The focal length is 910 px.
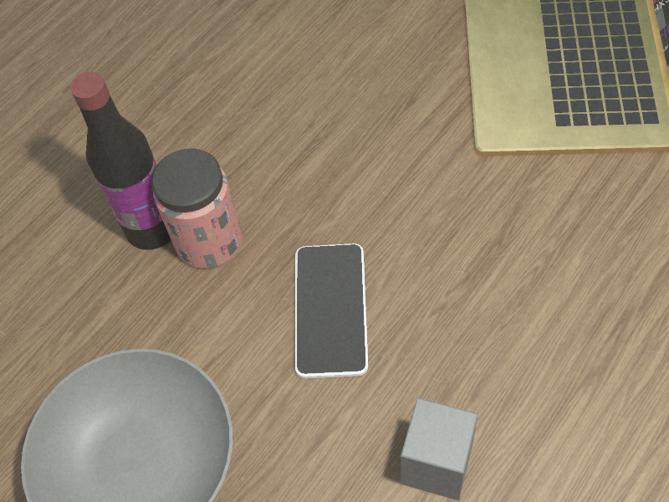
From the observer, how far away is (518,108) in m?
1.02

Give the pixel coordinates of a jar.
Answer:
[196, 207]

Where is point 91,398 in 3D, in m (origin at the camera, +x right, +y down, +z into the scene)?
(-0.232, 0.141, 0.872)

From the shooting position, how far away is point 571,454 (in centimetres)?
83.1

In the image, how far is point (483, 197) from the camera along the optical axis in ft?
3.22

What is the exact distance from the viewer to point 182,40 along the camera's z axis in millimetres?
1133

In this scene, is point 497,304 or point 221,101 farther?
point 221,101

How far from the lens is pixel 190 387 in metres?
0.86

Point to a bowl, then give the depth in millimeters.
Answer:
(130,433), 868 millimeters

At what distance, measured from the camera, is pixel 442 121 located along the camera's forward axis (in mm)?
1038

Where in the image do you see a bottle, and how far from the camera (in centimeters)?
[120,163], 85.4 centimeters

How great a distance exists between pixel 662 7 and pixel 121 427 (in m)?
0.76

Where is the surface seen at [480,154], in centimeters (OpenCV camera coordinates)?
(16.1, -10.7, 100.6)

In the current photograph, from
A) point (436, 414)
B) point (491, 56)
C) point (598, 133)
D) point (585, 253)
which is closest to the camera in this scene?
point (436, 414)

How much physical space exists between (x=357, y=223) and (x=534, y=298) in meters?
0.20

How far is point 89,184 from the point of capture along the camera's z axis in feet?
3.38

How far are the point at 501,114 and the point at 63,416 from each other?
564mm

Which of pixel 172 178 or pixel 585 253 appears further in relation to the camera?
pixel 585 253

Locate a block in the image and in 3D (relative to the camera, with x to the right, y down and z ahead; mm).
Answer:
(437, 448), at (86, 165, 759)

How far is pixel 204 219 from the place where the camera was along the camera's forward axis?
88.1 centimetres

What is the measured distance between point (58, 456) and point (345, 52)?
570mm
